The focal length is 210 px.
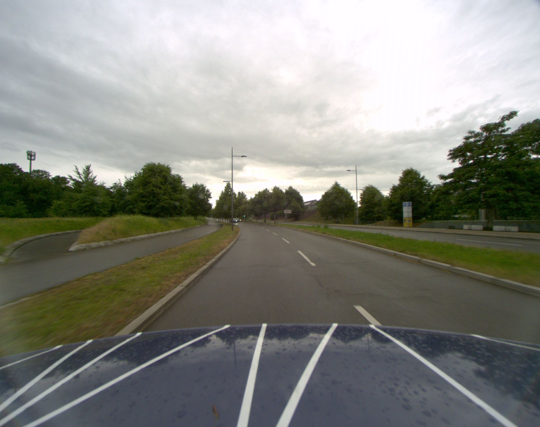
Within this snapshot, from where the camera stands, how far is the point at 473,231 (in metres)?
17.8

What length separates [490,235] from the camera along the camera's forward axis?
14.5m

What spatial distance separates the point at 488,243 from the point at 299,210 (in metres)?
55.1

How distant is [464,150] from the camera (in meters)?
22.5

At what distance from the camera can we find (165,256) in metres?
8.49

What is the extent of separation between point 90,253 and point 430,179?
41.8 m

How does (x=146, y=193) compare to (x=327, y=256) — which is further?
(x=146, y=193)

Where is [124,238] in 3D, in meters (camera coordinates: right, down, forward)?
(-8.78, 1.54, 12.36)

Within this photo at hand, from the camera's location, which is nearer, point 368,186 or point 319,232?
point 319,232

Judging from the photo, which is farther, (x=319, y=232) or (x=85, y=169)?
(x=85, y=169)

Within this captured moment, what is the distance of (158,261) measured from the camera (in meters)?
7.43

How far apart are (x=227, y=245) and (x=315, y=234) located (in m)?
8.78

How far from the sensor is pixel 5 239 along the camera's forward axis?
961 centimetres

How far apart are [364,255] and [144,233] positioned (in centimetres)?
1438

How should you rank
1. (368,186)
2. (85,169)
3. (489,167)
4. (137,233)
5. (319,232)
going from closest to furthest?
(137,233) < (319,232) < (489,167) < (85,169) < (368,186)

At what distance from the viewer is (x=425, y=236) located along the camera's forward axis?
15827 millimetres

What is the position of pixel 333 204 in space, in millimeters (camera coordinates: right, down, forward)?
(13349, -1853, 44738)

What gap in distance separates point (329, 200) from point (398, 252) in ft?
127

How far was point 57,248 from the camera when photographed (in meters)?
10.7

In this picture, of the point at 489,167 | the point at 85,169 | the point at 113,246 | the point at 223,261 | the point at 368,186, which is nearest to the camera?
the point at 223,261

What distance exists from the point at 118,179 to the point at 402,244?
4410 centimetres

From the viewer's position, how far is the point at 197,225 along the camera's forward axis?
30481 millimetres

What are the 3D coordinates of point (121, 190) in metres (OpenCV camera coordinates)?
(-28.00, -4.18, 38.56)
